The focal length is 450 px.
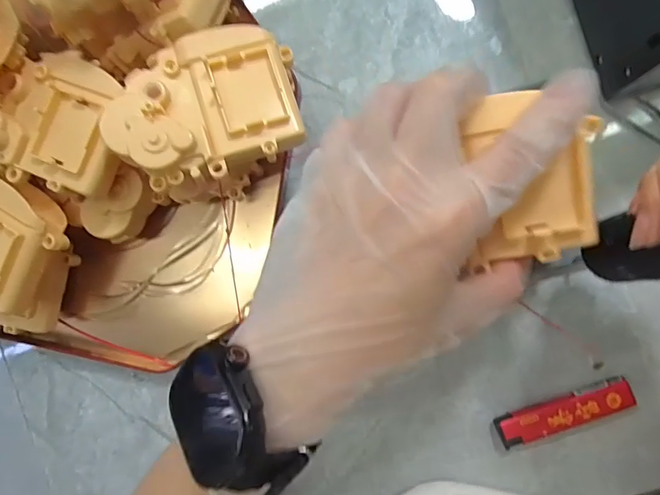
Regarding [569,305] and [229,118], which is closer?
[229,118]

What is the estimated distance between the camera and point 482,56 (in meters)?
0.278

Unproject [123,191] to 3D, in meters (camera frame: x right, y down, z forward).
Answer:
(-0.124, -0.033, 0.267)

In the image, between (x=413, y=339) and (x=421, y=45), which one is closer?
(x=413, y=339)

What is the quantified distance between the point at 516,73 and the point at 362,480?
0.274m

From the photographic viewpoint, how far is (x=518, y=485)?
274mm

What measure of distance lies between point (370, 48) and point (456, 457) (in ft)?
0.870

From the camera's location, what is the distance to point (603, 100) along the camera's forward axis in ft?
0.862

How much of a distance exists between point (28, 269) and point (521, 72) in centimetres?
31.2

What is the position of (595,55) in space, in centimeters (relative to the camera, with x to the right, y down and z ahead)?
(15.3, -11.1, 25.8)

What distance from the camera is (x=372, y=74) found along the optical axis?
287mm

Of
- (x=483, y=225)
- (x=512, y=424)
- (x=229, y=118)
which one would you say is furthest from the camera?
(x=512, y=424)

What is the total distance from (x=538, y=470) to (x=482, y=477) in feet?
0.110

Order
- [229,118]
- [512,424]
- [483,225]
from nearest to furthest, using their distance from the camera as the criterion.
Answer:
[483,225] → [229,118] → [512,424]

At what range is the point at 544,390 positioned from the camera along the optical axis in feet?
0.892

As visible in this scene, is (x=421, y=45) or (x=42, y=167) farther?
(x=421, y=45)

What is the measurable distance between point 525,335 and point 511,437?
0.200 feet

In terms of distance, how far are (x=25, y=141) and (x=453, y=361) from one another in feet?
0.928

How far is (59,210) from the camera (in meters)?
0.269

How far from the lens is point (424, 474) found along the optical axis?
0.927 feet

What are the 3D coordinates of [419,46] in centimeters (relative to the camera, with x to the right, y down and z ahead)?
(5.6, -12.7, 28.3)

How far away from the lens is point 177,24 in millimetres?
236

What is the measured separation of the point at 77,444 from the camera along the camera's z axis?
0.314 meters
